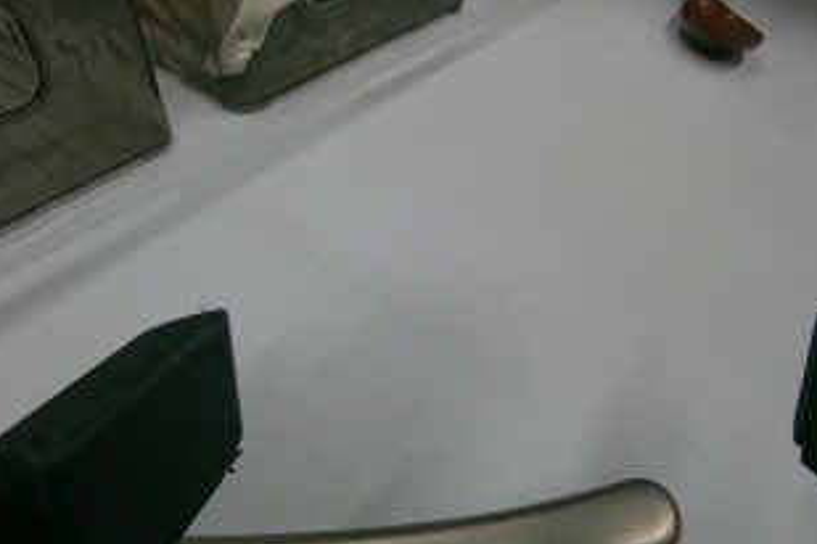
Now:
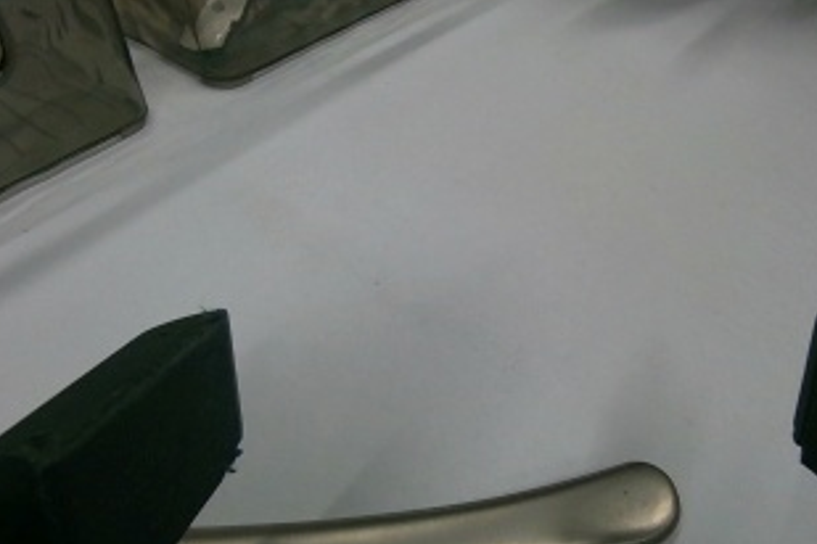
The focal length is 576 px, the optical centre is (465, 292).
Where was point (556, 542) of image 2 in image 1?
out of view
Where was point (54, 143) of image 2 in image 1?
[82, 165]
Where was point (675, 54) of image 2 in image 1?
[679, 80]
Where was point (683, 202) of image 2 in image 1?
[686, 225]
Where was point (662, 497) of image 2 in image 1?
[663, 513]
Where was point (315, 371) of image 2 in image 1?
[329, 386]
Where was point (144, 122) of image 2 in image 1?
[167, 145]
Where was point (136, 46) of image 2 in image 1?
[161, 72]
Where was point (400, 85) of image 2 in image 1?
[412, 110]
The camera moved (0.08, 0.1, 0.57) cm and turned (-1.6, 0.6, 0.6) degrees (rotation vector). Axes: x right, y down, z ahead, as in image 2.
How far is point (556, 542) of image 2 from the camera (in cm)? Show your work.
Match in image 1: out of view, so can't triangulate
Depth ≈ 11.8 cm
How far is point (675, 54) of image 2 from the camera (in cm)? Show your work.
Match in image 1: (679, 80)
Lens distortion: small
Without the rotation = (679, 80) rotated by (1.6, -0.6, -0.6) degrees = (672, 60)
Parallax in y = 60 - 54 = 6 px, too small to triangulate
Depth ≈ 27.2 cm
